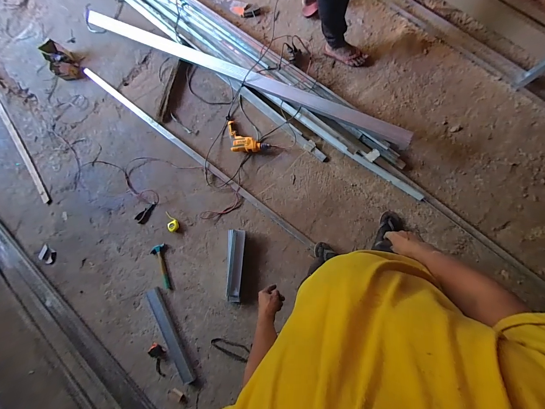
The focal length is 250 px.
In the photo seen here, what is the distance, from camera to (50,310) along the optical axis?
1.53 meters

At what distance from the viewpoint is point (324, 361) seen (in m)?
0.26

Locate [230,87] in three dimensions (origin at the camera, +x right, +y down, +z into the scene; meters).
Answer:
(-0.258, -0.725, 1.538)

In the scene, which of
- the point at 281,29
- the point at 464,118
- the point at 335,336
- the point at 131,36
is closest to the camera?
the point at 335,336

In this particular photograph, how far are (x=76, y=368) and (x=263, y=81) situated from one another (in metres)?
2.07

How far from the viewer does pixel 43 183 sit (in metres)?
1.71

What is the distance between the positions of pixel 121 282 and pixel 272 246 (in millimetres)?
1001

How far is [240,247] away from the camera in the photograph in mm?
1445

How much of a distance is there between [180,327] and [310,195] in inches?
43.47

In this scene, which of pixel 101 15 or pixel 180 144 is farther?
pixel 101 15

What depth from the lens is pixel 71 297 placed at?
5.158 ft

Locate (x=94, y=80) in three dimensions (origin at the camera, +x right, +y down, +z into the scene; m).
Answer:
(-1.265, -0.883, 1.767)

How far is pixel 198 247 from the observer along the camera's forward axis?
5.012ft

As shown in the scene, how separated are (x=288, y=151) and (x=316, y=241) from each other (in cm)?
55.4

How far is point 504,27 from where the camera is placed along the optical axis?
49.77 inches

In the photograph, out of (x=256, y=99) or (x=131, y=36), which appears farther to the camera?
(x=131, y=36)

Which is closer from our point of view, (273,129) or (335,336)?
(335,336)

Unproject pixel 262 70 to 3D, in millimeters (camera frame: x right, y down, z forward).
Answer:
(-58, -791, 1468)

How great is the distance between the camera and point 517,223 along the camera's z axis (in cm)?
127.1

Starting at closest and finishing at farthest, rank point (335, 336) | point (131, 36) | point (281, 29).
1. point (335, 336)
2. point (281, 29)
3. point (131, 36)

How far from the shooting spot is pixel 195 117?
1602 millimetres

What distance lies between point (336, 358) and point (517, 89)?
1731 millimetres

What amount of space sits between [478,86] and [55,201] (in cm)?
264.5
